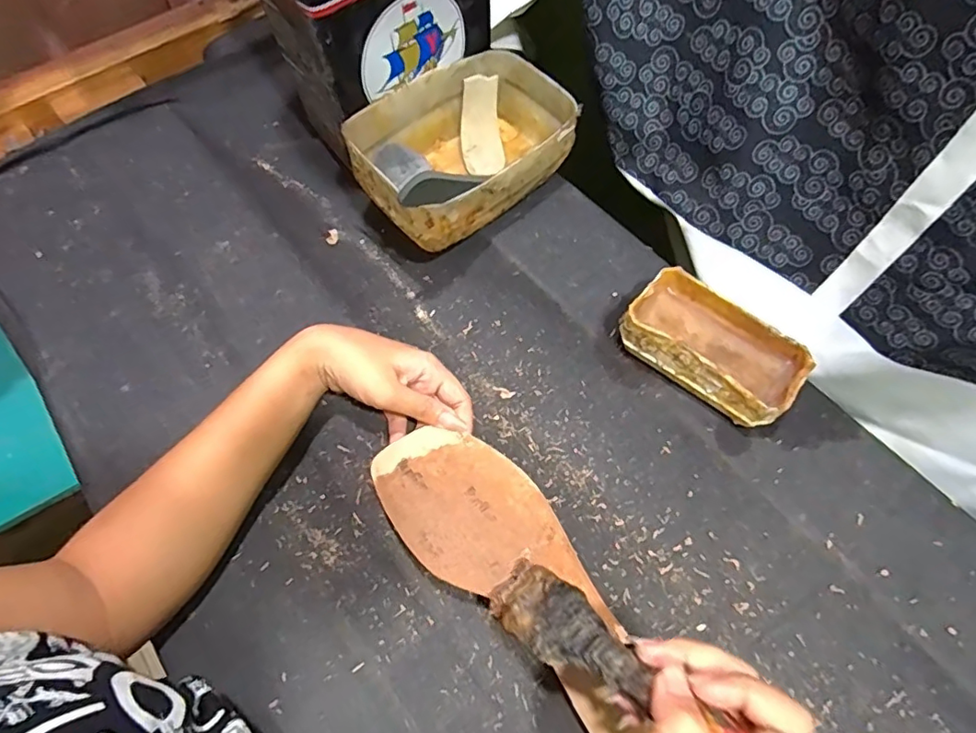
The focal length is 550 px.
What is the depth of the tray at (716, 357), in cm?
41.5
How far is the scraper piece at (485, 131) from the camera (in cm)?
51.7
